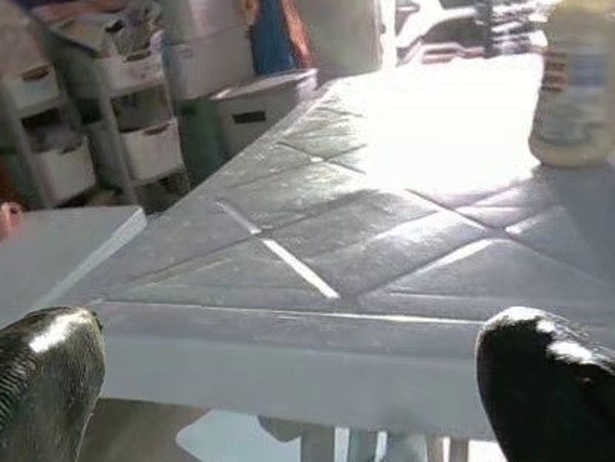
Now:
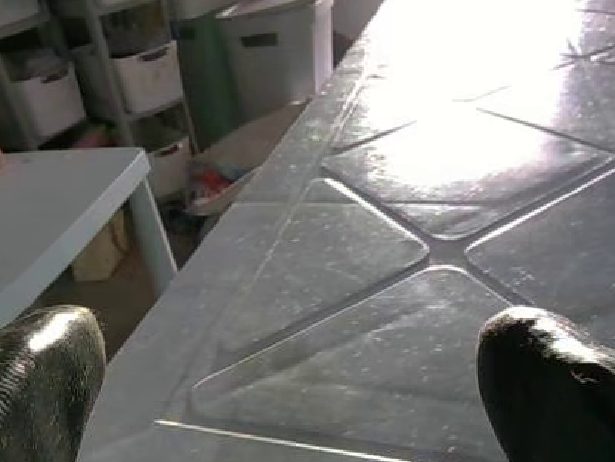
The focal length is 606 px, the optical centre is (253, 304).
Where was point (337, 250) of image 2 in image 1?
[212, 236]
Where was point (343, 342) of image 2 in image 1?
[196, 272]
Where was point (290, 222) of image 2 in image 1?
[192, 224]
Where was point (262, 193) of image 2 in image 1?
[182, 210]
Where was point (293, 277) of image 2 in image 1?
[182, 248]
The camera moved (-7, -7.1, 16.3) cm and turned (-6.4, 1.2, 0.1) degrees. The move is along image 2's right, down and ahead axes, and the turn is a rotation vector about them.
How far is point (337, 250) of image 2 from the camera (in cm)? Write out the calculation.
In image 1: (212, 236)
Lens distortion: small
Corrected for the turn = (212, 236) rotated by (6.4, -1.2, -0.1) degrees = (198, 166)
Shift in x = 198 - 337 = -139 px
Pixels from centre = 198 - 253 = -55 px
Depth = (focal length · move right - pixels from centre · move ahead) / shift = (606 · (-7) - (-55) · 16.3) / (-139) = (-4242 - (-896.5)) / (-139) = -3345.5 / (-139) = 24.1 cm
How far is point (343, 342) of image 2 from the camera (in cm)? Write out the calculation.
In image 1: (196, 272)
Lens distortion: small
Corrected for the turn = (196, 272) rotated by (6.4, -1.2, -0.1) degrees = (182, 203)
Shift in x = 182 - 343 = -161 px
Pixels from centre = 182 - 253 = -71 px
Depth = (focal length · move right - pixels from centre · move ahead) / shift = (606 · (-7) - (-71) · 16.3) / (-161) = (-4242 - (-1157.3)) / (-161) = -3084.7 / (-161) = 19.2 cm
